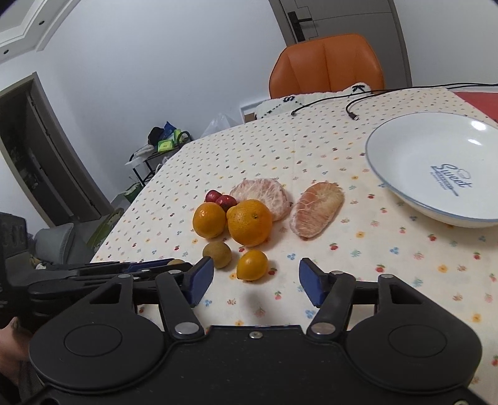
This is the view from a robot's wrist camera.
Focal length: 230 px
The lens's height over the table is 0.156 meters.
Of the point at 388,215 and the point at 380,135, the point at 380,135 is higher.
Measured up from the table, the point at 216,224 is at 0.019 meters.
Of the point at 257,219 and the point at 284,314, the point at 257,219 is higher.
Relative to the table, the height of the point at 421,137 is 0.018 meters.
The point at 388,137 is 0.029 meters above the table.
